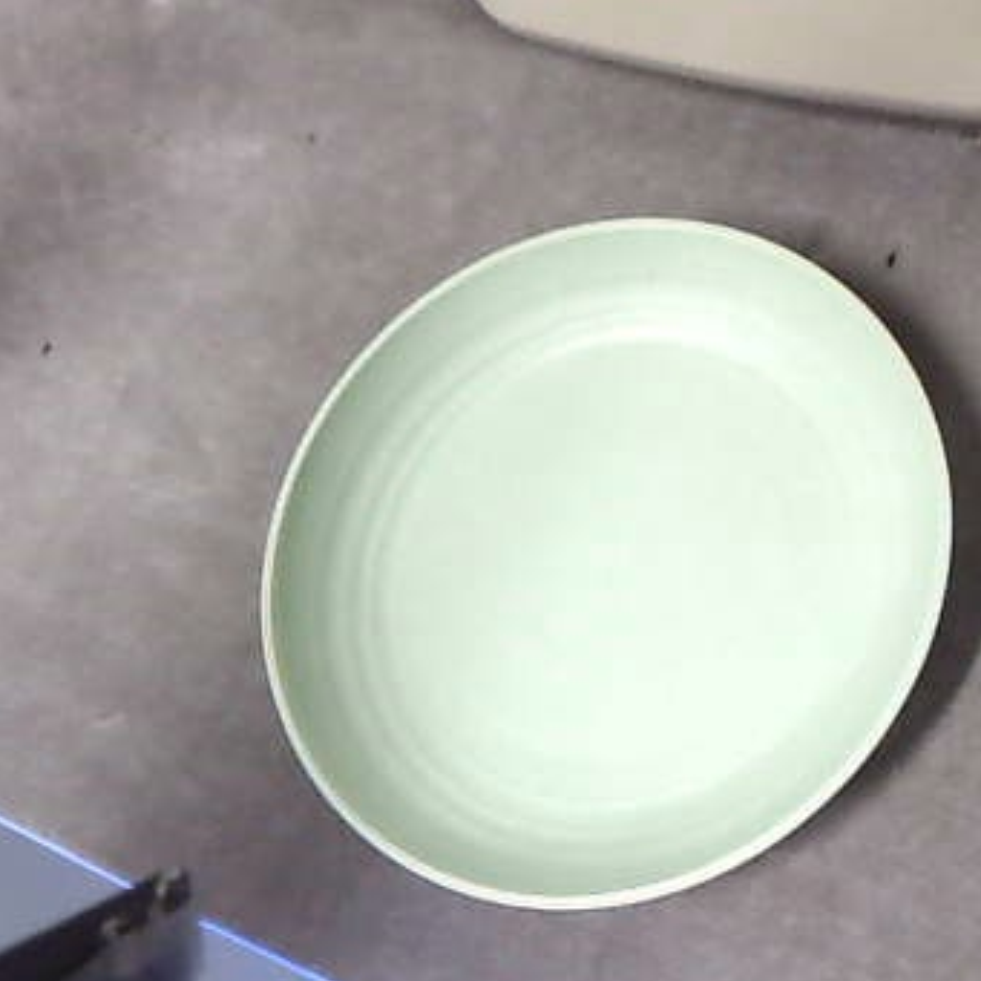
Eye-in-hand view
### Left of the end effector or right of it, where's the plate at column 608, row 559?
Left.

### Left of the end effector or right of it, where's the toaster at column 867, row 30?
Right.

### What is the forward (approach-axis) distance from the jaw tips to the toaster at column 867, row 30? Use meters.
Approximately 0.266 meters.

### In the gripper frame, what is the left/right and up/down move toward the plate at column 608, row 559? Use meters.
Left by 0.014 meters, then down by 0.037 meters.

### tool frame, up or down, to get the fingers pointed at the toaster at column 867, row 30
Up.

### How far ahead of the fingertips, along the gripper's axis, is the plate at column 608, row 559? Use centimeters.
Approximately 24.3 centimeters.

